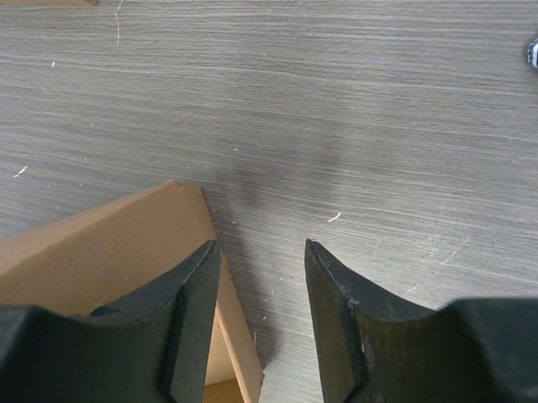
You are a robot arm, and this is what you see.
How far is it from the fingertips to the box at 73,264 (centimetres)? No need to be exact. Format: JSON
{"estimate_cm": 8}
